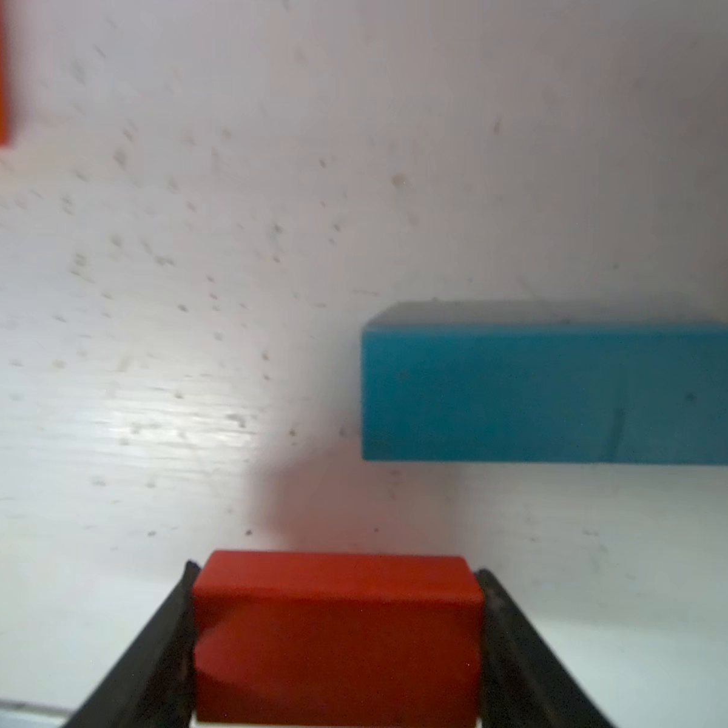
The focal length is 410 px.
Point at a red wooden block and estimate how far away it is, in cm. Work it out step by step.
Pixel: (334, 638)
Edges: (198, 636), (479, 643)
Size in pixels = sqrt((479 - 198)^2 + (643 - 636)^2) = 281 px
Real size ≈ 5.4 cm
Distance from the camera = focal length * real size / size in pixels = 410 * 5.4 / 281 = 7.9 cm
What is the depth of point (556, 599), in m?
0.117
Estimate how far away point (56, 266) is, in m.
0.106
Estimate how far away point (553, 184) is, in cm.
9.6
